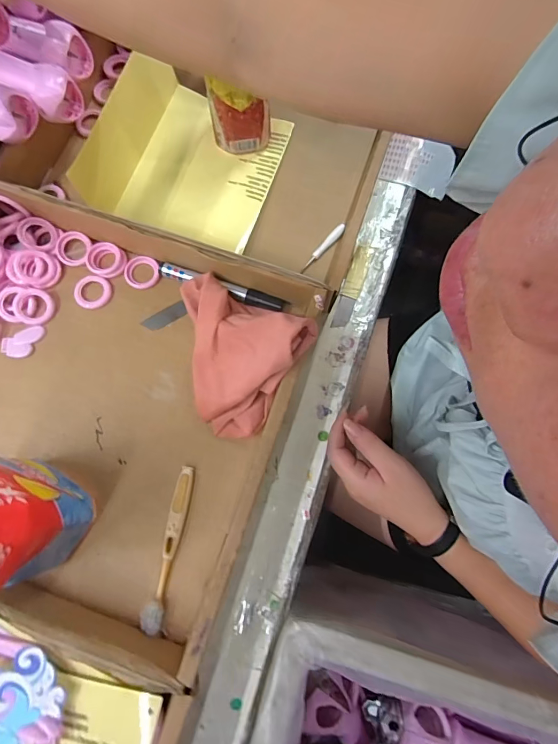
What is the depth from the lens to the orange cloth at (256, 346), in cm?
36.6
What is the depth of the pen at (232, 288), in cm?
41.6
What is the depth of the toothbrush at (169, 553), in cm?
34.9
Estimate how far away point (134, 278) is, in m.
0.42
